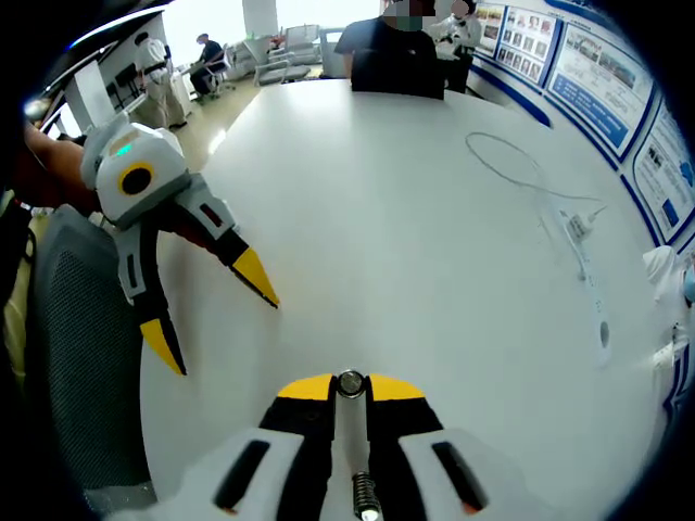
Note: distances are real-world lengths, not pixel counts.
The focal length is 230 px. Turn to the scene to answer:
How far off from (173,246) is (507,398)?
1.286ft

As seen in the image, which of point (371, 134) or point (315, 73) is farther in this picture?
point (315, 73)

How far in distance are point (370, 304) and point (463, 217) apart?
0.496 feet

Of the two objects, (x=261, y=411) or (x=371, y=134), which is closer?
(x=261, y=411)

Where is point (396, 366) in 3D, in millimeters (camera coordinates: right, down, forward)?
(36, 77, 166)

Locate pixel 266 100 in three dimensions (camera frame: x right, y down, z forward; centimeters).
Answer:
(-19.8, -39.3, 40.3)

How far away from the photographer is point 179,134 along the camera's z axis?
1865mm

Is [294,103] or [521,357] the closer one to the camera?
[521,357]

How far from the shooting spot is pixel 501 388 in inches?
6.01

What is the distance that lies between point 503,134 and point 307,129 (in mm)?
425

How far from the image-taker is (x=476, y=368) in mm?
163

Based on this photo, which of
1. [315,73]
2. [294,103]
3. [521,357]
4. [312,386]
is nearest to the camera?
[312,386]

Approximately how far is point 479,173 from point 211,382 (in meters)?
0.41

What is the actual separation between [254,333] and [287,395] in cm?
11.2

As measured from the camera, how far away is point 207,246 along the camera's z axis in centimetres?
15.7

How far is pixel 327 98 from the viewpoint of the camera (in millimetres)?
392

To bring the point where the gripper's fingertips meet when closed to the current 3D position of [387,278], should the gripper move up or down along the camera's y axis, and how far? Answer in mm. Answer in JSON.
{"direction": "up", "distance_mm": 53}

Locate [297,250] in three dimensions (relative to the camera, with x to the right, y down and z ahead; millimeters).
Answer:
(-51, -17, 213)

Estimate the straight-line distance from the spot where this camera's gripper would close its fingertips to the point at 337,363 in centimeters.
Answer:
4.6

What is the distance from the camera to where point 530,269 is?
0.21 meters

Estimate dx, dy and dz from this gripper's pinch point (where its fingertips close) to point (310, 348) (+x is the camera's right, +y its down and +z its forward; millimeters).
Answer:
(-37, 2, 47)

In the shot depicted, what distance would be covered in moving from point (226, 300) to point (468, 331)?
0.725 feet

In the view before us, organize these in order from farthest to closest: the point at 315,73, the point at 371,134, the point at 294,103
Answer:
the point at 315,73 → the point at 294,103 → the point at 371,134

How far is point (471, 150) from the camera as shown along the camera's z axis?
12.24 inches

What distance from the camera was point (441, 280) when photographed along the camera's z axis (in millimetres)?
201

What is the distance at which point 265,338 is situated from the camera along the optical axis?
174 mm

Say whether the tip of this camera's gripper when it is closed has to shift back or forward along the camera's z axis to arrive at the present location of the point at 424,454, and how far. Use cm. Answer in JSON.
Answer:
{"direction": "back", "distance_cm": 8.0}
